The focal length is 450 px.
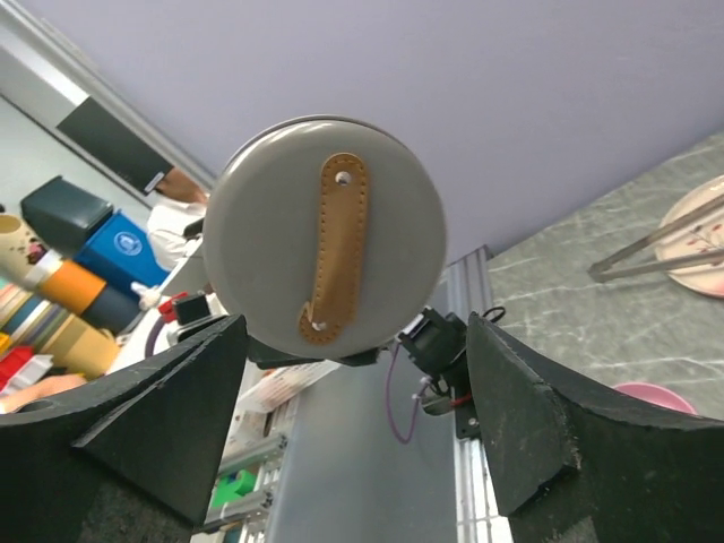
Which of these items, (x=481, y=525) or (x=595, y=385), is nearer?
(x=595, y=385)

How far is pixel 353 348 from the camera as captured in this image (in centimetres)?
20.3

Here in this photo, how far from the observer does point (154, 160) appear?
0.927 m

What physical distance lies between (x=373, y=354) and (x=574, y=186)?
69.2 cm

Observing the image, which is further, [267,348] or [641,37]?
[641,37]

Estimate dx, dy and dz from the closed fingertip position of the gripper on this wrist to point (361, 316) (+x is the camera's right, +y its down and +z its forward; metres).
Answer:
(0.001, 0.002, 0.048)

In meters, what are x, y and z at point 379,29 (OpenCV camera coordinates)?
(0.013, -0.354, 0.656)

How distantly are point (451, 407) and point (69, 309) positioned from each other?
2.474 meters

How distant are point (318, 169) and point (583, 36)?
631mm

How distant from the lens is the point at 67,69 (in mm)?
722

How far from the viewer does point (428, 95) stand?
0.709 m

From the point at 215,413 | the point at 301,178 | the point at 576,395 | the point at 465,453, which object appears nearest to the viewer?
the point at 576,395

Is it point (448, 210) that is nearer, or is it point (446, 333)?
point (446, 333)

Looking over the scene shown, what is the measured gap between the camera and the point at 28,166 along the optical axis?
8.480 feet

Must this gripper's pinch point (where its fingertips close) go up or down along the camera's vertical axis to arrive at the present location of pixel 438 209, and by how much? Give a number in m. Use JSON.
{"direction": "up", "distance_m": 0.044}

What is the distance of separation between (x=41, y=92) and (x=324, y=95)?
277.1 centimetres

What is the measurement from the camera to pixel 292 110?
751mm

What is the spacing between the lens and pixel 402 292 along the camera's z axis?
0.197 meters

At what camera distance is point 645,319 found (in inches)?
21.81

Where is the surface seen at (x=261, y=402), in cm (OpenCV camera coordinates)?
(-25.9, 31.9, 106.2)

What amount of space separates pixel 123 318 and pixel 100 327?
134 millimetres

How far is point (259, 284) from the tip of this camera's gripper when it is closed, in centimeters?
5.7

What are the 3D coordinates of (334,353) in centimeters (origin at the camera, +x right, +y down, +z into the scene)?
(-1.6, 3.9, 20.3)

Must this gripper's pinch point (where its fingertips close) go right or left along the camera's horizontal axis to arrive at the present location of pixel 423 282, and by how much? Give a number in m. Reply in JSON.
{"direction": "right", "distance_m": 0.029}

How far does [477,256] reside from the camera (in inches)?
34.71

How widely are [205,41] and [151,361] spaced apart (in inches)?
28.97

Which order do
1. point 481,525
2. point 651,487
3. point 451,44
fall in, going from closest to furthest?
point 651,487
point 481,525
point 451,44
